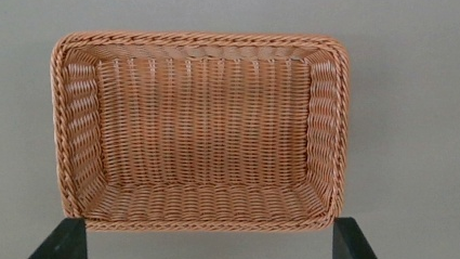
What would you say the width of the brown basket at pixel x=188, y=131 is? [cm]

Roughly 24 centimetres.

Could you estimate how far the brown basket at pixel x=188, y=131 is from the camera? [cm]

55 centimetres.

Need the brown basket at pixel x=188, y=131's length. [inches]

It's 14 inches long.

